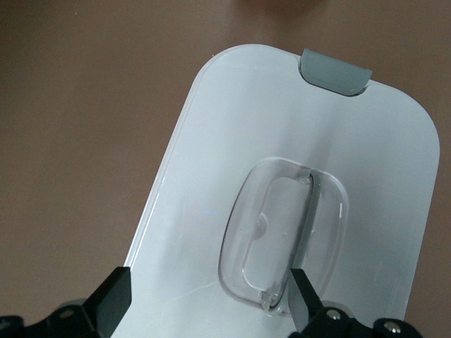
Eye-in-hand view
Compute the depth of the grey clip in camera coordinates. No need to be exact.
About 255 millimetres.
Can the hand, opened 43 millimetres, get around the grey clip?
Yes.
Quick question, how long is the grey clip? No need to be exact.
About 65 millimetres.
